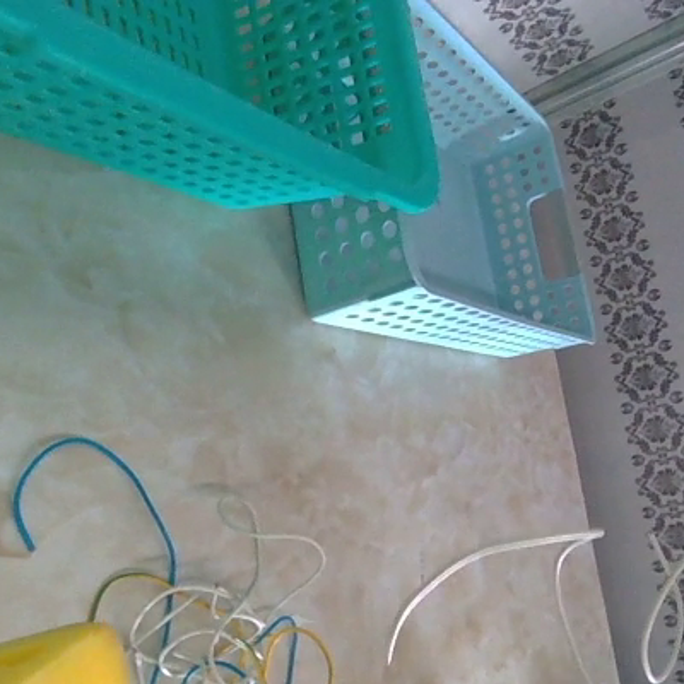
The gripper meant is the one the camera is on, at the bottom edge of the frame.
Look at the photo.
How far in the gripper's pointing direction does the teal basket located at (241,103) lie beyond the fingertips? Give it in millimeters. 171 mm
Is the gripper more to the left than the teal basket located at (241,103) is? no
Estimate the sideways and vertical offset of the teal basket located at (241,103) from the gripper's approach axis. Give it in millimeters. left 65 mm, up 68 mm
